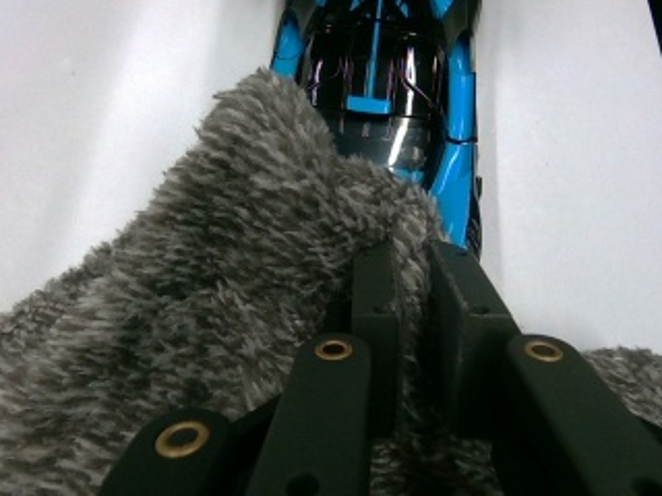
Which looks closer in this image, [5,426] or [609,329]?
[5,426]

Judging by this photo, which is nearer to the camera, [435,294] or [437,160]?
[435,294]

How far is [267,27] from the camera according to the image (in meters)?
0.174

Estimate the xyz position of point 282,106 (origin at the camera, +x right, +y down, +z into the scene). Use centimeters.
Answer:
(-1.0, -3.0, 9.7)

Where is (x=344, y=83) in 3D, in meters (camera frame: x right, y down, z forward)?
(0.004, -0.046, 0.127)

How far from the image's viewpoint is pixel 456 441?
81mm

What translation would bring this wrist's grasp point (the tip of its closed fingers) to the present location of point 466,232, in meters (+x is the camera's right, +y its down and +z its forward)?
(0.016, -0.012, 0.003)

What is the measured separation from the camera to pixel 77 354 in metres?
0.092

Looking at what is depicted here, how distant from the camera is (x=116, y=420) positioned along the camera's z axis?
0.295 ft

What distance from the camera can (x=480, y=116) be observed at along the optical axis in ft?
0.515

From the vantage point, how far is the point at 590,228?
14.1cm

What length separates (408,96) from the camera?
0.125 m

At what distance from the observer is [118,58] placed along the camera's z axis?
0.562 feet

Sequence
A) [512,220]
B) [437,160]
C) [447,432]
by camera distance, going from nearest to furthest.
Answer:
1. [447,432]
2. [437,160]
3. [512,220]

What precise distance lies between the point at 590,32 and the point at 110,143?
7.26 inches

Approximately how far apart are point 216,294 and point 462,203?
65 mm

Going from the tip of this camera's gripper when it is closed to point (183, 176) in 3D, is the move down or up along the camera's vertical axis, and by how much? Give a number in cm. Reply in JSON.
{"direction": "up", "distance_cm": 2.2}

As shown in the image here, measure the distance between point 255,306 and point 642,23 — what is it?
0.190 m

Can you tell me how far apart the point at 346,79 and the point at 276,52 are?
0.034m

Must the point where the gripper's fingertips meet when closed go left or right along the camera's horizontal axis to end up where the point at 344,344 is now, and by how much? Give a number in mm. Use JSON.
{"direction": "left", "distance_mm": 18}

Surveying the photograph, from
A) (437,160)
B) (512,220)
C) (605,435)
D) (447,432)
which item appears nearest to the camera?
(605,435)

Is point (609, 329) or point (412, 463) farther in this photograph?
point (609, 329)

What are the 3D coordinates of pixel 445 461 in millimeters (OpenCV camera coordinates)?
(21, 40, 82)

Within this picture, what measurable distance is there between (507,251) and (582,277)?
0.025 metres

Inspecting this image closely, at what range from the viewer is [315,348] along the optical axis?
6.7 centimetres

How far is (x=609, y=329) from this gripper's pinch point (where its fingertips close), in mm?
70

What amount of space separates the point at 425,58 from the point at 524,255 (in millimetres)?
68
